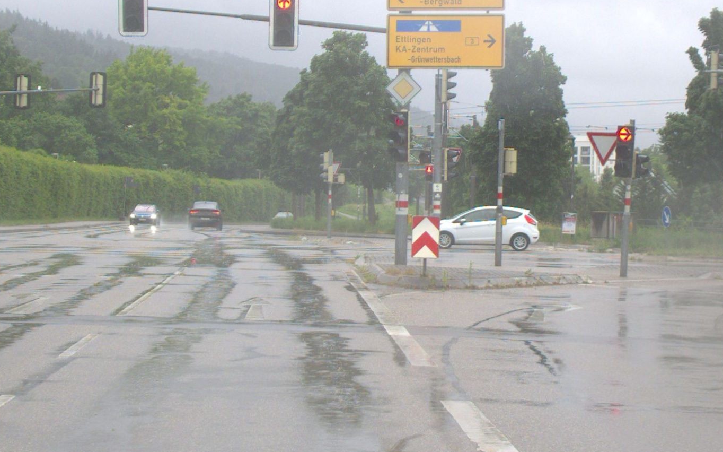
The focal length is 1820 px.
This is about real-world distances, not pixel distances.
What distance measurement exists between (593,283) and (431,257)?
15.8 ft

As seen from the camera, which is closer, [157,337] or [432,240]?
[157,337]

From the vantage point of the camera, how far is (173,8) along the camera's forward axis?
40134 mm

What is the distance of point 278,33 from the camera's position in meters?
40.0

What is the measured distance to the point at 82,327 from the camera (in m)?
20.5

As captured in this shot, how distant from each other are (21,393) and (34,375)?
52.2 inches

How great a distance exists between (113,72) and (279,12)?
30230 millimetres

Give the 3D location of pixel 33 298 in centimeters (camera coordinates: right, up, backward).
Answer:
(-455, -99, -2508)

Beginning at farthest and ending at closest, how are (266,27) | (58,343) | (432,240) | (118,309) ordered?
(266,27) > (432,240) > (118,309) > (58,343)

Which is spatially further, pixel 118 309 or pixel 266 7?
pixel 266 7

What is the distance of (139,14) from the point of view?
1571 inches

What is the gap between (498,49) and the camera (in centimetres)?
3987

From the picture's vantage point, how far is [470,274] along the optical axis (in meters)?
32.9

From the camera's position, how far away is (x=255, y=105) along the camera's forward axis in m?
40.2

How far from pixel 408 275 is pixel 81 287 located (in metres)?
6.96

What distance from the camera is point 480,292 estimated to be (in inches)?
1226

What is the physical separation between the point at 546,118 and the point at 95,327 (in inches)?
2330

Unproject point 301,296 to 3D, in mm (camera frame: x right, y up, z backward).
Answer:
(-1337, -1563, -40457)

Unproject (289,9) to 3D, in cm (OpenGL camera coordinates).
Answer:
(-158, 473, -3995)

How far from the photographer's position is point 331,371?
108ft

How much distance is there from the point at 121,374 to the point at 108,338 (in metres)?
3.59

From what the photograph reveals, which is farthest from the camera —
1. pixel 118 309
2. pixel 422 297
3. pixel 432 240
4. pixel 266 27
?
pixel 266 27
